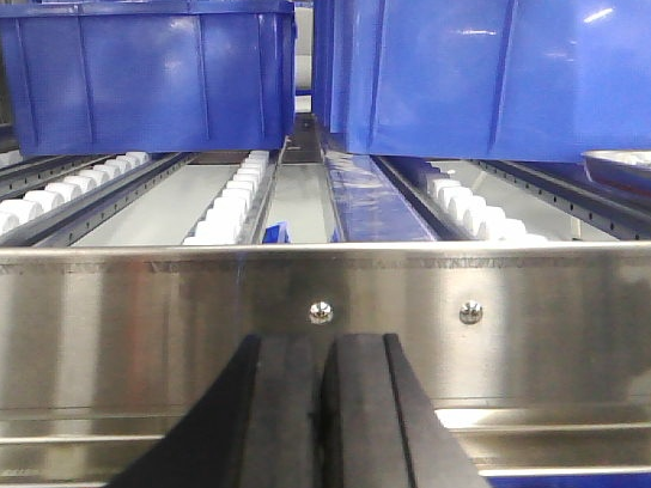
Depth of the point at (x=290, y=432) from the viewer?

About 83mm

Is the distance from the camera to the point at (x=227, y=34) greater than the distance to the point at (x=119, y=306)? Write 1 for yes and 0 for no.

1

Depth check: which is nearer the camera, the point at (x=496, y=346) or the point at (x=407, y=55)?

The point at (x=496, y=346)

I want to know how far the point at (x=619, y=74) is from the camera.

About 479mm

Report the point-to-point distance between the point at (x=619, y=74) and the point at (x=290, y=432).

About 492mm

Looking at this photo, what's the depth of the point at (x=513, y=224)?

About 386mm

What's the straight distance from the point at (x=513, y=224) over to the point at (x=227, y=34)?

About 431mm

